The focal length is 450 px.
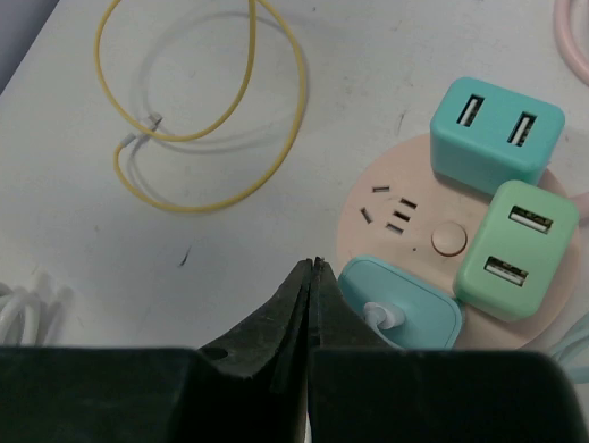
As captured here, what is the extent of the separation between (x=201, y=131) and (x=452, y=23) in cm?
16.0

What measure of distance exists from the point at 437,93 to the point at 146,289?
19.7 centimetres

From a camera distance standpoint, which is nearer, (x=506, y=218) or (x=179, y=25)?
(x=506, y=218)

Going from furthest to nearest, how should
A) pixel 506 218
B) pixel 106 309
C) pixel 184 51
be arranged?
pixel 184 51, pixel 106 309, pixel 506 218

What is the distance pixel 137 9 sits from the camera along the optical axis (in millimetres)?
330

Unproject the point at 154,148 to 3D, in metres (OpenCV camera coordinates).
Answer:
(-0.089, -0.047, 0.291)

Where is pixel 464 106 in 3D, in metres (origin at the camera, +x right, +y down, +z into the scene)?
(0.058, -0.039, 0.148)

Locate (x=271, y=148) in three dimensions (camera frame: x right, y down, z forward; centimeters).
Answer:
(-1.3, -4.2, 26.0)

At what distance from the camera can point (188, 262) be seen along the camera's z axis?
26.0 centimetres

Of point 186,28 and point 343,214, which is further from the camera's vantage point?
point 186,28

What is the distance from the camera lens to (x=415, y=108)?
0.234 metres

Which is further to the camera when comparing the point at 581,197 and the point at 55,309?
the point at 55,309

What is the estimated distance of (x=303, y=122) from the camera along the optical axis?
0.257 metres

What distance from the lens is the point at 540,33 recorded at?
0.722 feet

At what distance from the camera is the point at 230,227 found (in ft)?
0.839

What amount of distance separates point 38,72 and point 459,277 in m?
0.351

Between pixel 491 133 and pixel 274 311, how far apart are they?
0.095 meters

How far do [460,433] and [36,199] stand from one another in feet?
1.125

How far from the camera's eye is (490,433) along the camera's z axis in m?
0.029

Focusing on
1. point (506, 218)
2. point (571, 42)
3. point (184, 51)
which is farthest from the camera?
point (184, 51)

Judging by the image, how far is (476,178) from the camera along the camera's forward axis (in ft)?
0.524

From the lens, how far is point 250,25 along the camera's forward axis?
28.8cm

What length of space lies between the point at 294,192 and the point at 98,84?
0.178 metres
